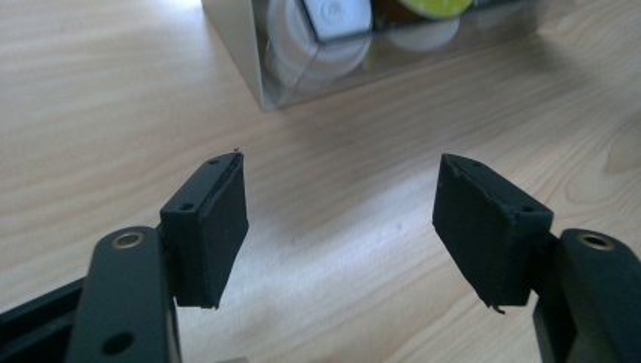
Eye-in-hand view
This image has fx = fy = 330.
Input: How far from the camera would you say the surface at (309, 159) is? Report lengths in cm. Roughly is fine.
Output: I'd estimate 19 cm.
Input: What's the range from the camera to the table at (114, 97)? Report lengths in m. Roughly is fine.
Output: It's 0.20 m away.
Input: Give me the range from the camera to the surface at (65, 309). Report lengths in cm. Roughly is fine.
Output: It's about 6 cm away.
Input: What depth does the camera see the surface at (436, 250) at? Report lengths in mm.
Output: It's about 169 mm away.
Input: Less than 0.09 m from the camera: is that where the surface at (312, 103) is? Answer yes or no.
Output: No.
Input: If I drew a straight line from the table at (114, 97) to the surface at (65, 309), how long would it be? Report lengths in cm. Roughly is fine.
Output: About 17 cm.
